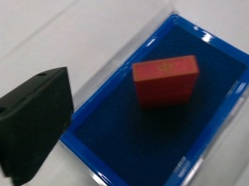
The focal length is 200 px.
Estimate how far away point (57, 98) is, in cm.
7.8
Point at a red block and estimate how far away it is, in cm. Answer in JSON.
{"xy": [166, 79], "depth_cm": 10.3}
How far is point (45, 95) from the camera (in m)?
0.072
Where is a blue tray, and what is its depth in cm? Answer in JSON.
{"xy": [98, 117], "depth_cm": 13.5}
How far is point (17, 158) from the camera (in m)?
0.061
